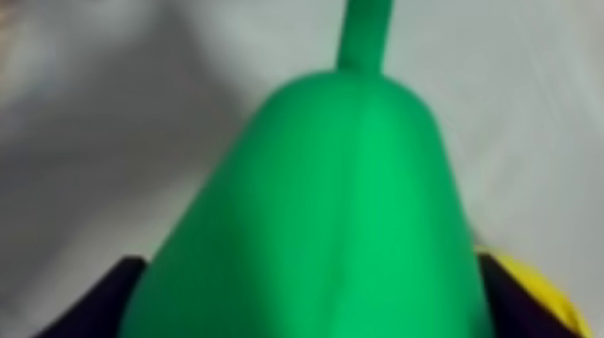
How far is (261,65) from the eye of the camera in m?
0.34

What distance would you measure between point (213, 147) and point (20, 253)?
0.11 m

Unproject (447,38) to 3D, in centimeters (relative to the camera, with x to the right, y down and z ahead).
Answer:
(8.2, -7.3, 38.2)

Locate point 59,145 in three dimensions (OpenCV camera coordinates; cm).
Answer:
(-11.3, -1.0, 31.0)

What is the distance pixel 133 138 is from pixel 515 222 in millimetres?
235

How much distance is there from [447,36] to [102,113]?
0.19 m

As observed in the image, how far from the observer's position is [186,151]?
0.33 m

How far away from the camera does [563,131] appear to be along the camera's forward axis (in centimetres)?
42.3

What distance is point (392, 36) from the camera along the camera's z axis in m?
0.37

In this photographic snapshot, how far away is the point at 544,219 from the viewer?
424mm

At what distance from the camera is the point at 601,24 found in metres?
0.42

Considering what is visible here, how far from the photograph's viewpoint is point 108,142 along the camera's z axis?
0.32m

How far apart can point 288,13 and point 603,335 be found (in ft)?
1.04

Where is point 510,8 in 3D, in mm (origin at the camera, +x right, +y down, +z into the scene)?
(125, -96, 396)

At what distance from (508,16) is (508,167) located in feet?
0.30

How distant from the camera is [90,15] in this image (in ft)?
1.01

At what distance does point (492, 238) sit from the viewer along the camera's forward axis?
0.41 m
